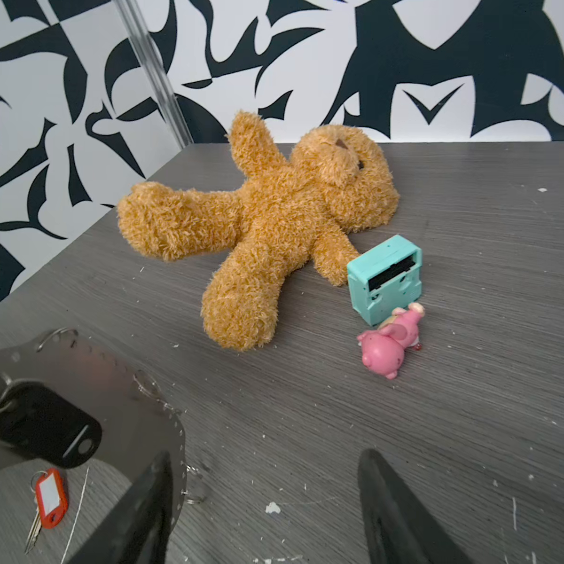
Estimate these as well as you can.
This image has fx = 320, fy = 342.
If a tool sits on the left side of the black fob near (46,433) in the camera's view and pushes it sideways, will the black fob near (46,433) move away from the gripper?
no
What sign is the grey curved strap near (110,391)'s horizontal offset from centre if rightward counts as positive, positive or negative?
negative
In a list sorted by decreasing x-coordinate, would an object exactly at the image centre come before or after the red tag near (50,497)?
before
For a person standing where the camera is and facing the same way, which hand, left or right, is farther from the red tag near (50,497)?
right
Would a camera move just long enough to touch the red tag near (50,497) be too short to touch the grey curved strap near (110,391)?
no
From the camera's view, which side of the gripper is the black fob near (46,433) on, left or right?
left
